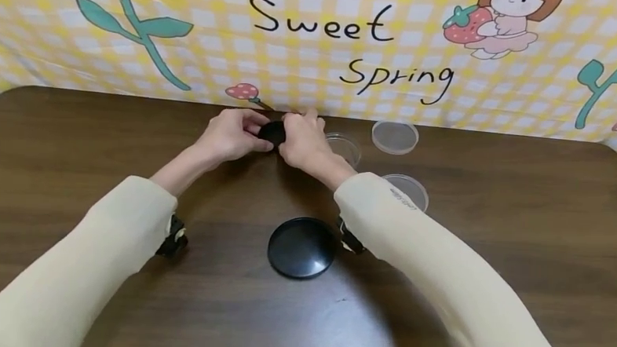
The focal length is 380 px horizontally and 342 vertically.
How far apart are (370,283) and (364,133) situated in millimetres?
262

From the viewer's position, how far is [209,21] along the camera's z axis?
17.74 inches

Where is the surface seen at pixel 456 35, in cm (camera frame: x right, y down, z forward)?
(17.8, -18.6, 44.1)

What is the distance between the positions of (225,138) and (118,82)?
240 mm

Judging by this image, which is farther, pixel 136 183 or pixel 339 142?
pixel 339 142

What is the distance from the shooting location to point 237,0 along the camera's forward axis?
0.415m

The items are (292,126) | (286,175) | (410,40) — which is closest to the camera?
(410,40)

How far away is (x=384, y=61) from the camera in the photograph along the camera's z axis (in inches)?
19.07

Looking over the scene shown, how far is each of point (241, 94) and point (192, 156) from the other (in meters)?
0.191

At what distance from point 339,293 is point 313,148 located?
198 mm

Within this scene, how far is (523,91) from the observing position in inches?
20.20

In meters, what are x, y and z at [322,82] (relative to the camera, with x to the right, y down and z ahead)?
(0.021, -0.142, 0.541)

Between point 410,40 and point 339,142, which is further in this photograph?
point 339,142

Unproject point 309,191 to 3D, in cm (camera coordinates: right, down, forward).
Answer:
(0.3, 2.8, 54.1)

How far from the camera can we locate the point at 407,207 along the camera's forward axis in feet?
1.169

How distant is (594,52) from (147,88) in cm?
63.1

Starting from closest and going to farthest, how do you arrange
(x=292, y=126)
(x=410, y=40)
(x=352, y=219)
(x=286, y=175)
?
(x=352, y=219)
(x=410, y=40)
(x=292, y=126)
(x=286, y=175)

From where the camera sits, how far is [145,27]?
1.612 ft

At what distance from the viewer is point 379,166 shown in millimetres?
572

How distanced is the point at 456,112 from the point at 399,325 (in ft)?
1.185

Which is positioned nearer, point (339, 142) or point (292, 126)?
point (292, 126)

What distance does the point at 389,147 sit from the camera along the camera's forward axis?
23.39 inches

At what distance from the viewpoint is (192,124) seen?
0.621 metres
